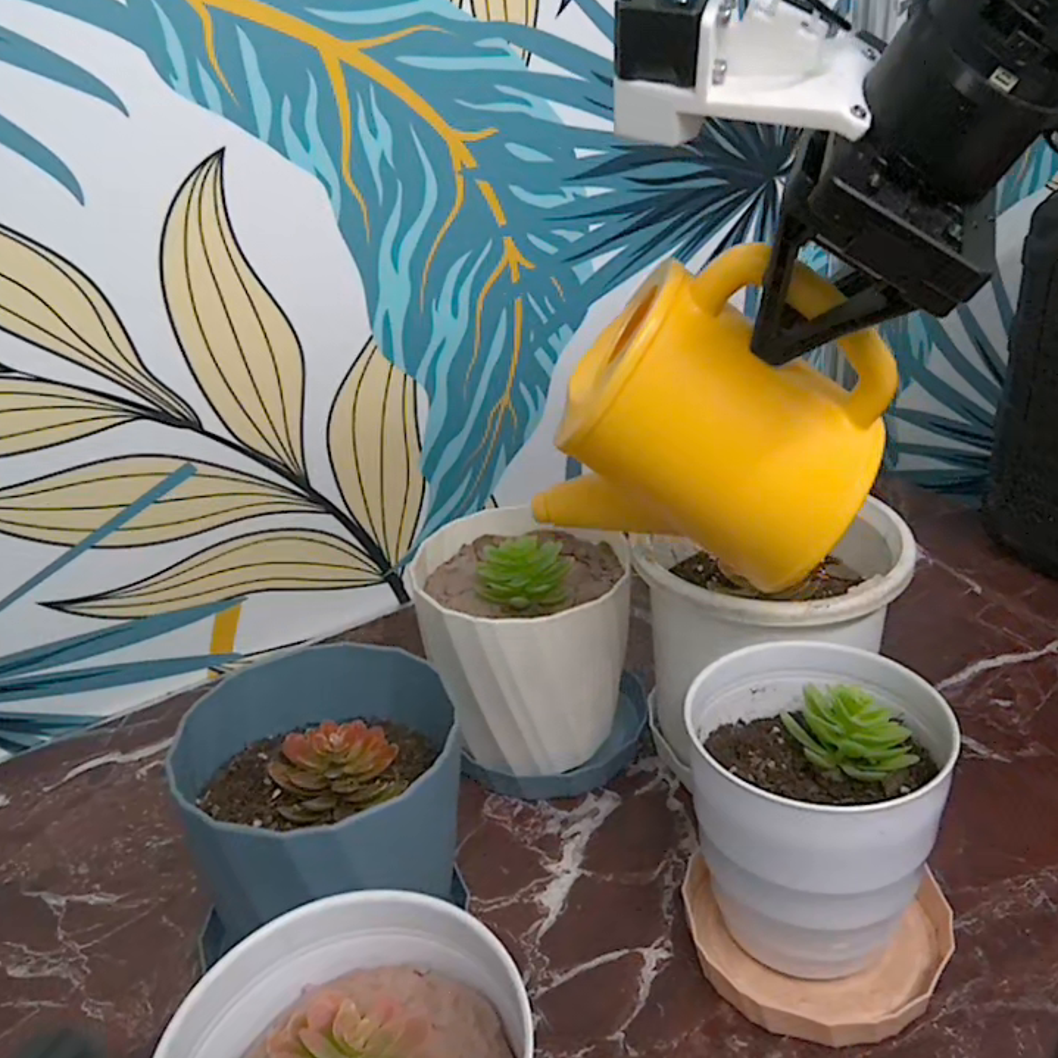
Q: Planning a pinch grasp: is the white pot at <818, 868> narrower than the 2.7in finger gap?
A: no
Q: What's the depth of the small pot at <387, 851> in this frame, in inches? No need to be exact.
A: 17in
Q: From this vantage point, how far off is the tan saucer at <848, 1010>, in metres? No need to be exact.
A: 0.47m
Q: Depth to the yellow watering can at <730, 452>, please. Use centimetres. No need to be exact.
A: 41cm
